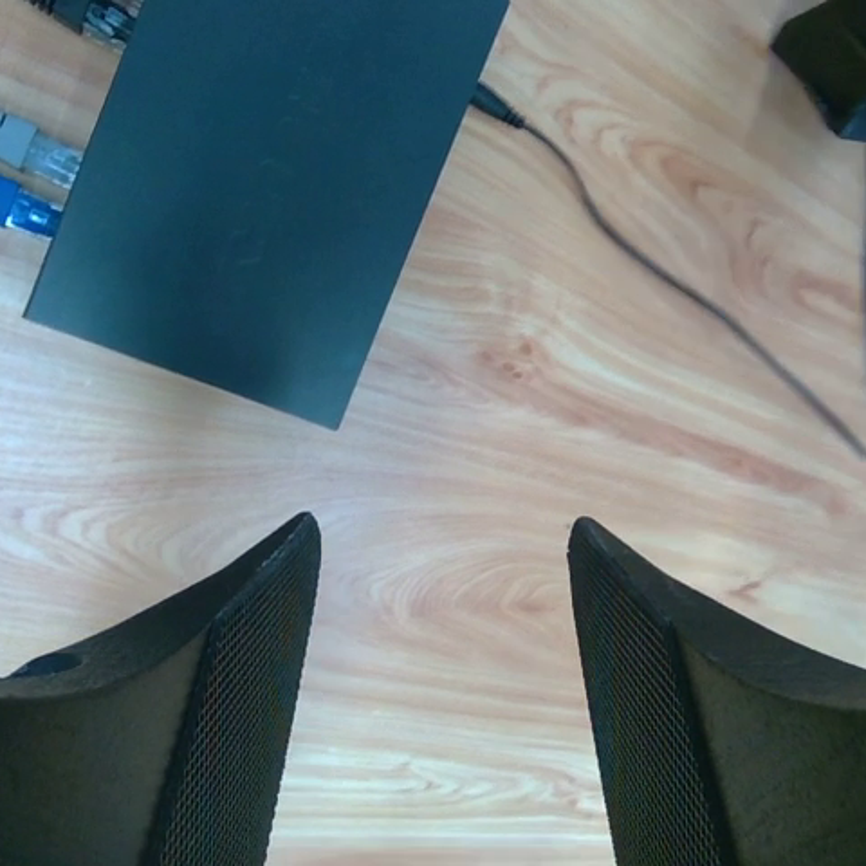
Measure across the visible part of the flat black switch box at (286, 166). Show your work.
Actual size ~ 9.8 cm
Endpoints: (107, 97), (420, 219)
Size in the image = sqrt((420 - 107)**2 + (219 - 97)**2) = 336 px
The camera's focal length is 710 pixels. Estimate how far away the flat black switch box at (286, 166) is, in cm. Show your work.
Depth = focal length * actual size / size in the image = 710 * 9.8 / 336 = 20.7 cm
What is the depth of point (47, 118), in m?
0.209
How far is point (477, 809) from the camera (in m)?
0.332
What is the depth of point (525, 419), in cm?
30.0
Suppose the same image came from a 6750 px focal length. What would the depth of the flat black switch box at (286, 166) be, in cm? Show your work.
Depth = focal length * actual size / size in the image = 6750 * 9.8 / 336 = 196.9 cm
